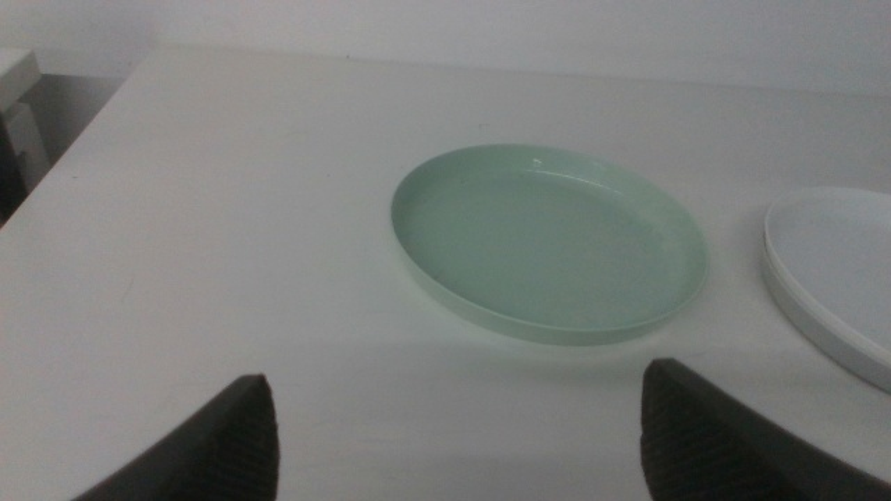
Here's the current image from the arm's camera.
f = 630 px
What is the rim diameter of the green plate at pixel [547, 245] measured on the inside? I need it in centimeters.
17.9 centimetres
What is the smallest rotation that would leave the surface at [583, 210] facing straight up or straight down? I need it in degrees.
0°
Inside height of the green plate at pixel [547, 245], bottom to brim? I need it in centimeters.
1.4 centimetres
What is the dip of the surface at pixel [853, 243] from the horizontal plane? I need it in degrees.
1°
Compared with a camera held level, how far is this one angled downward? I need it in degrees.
37°
